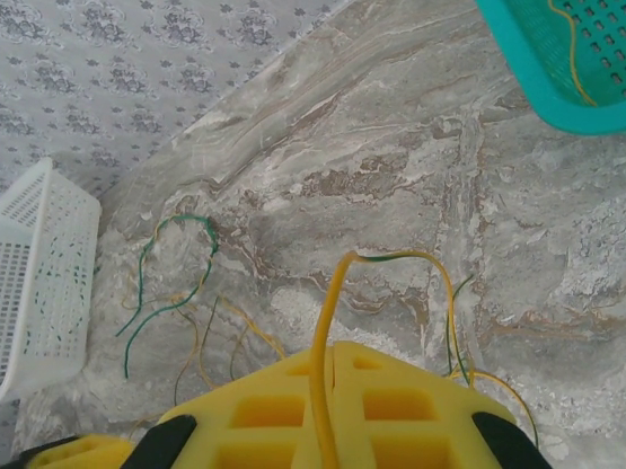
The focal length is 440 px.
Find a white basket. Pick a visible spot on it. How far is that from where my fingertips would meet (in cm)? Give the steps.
Where the fingertips would meet: at (332, 365), depth ≈ 9.3 cm
White basket: at (28, 277), depth ≈ 55.9 cm
Forward = object depth - fingertip depth = 55.9 - 9.3 = 46.6 cm
Right of the fingertips ≈ -38.4 cm
Down from the fingertips ≈ 6.6 cm
Distance = √(forward² + right² + down²) = √(46.6² + (-38.4)² + 6.6²) = 60.7 cm
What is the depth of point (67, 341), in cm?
58.7
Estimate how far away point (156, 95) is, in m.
0.61
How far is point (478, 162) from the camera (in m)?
0.34
